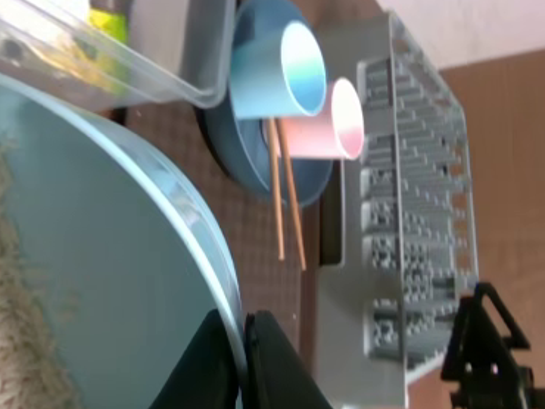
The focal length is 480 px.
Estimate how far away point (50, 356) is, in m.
0.14
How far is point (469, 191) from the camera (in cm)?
95.5
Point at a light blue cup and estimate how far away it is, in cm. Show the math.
Pixel: (279, 68)
Edge pixels: (274, 31), (279, 115)
Apparent size = sqrt((279 - 274)**2 + (115 - 31)**2) = 84 px
Actual size ~ 6.6 cm
Depth = focal length * actual size / apparent size = 480 * 6.6 / 84 = 37.7 cm
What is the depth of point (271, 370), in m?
0.07
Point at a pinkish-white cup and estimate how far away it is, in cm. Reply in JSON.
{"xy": [324, 134], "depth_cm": 44.1}
